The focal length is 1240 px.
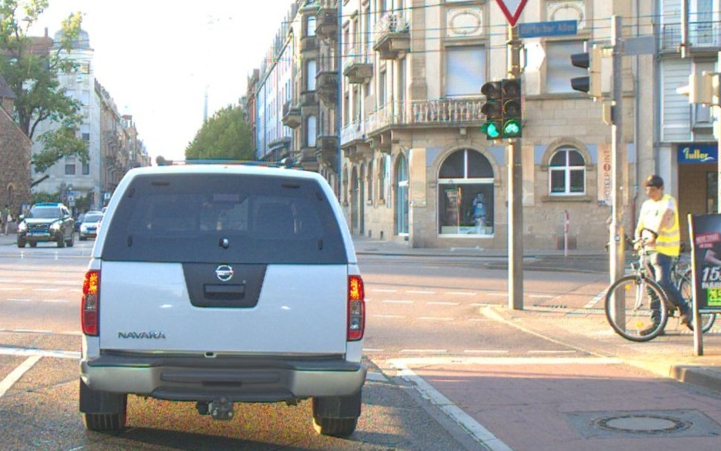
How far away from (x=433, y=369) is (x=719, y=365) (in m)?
2.53

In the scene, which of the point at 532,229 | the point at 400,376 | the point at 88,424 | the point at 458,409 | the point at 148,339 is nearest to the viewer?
the point at 148,339

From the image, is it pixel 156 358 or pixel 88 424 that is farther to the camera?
pixel 88 424

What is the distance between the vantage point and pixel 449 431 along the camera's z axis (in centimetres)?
877

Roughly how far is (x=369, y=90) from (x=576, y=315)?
148 ft

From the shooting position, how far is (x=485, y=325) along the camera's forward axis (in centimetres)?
1611

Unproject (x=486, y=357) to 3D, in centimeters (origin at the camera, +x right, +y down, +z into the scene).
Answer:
(125, 125, 1255)

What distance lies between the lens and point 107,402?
7.78m

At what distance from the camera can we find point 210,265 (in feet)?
23.9

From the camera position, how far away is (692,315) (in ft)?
45.7

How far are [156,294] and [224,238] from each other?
4.60 feet

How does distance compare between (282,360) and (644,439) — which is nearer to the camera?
(282,360)

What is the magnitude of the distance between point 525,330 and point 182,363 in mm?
8511

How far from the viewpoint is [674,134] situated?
4733 centimetres

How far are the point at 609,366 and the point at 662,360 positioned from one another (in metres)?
0.48

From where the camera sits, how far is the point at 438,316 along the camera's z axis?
56.9ft

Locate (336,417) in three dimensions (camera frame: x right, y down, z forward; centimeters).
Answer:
(-16, 117, 798)

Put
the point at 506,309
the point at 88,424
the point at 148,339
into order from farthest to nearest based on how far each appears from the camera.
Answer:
the point at 506,309
the point at 88,424
the point at 148,339

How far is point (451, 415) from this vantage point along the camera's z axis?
9421 mm

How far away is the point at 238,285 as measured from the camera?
24.0ft

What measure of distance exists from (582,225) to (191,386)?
138ft

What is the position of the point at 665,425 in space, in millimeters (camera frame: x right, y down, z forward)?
(2079, 1310, 8785)

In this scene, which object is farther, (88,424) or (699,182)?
(699,182)
